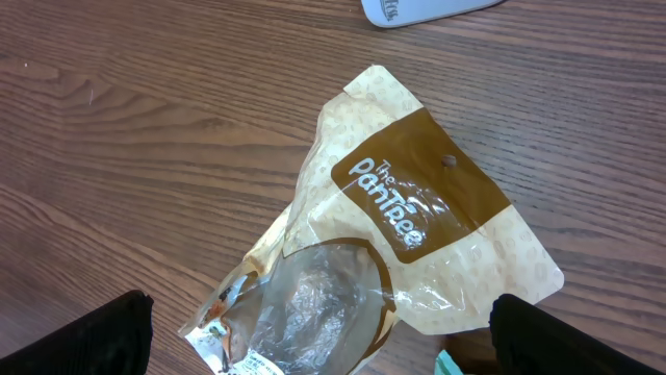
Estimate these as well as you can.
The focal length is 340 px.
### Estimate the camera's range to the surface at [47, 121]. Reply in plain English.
It's about 315 mm away.

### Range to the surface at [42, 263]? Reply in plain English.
313 mm from the camera.

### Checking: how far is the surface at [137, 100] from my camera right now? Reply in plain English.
The depth is 285 mm.

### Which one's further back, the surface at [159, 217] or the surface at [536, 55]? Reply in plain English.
The farther one is the surface at [159, 217].

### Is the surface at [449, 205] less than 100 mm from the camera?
no

